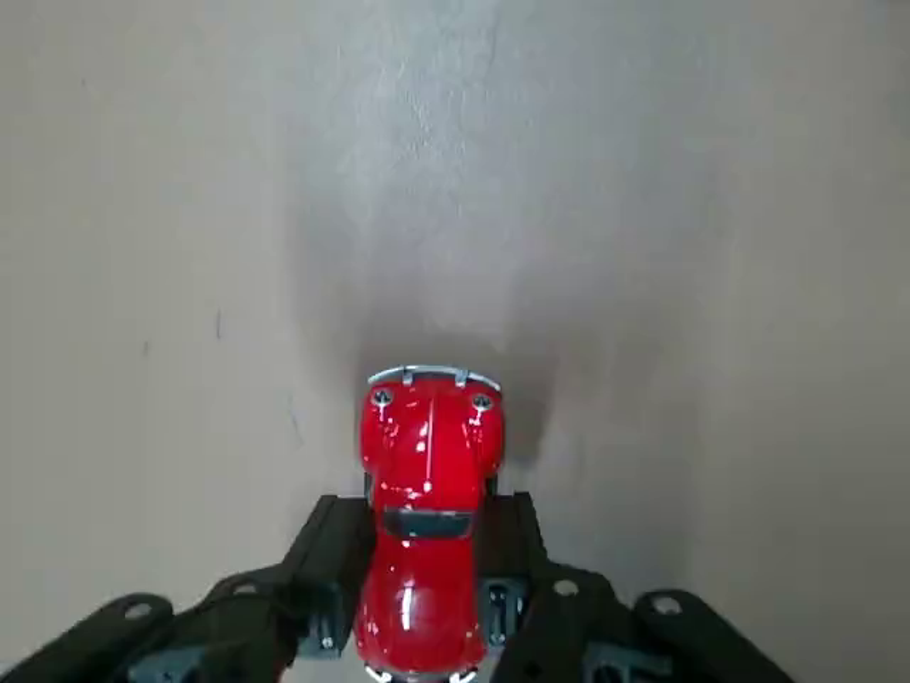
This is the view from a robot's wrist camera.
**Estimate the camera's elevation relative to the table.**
Approx. 18.6 cm.

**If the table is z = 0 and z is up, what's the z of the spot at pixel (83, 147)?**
Approx. 0.0 cm.

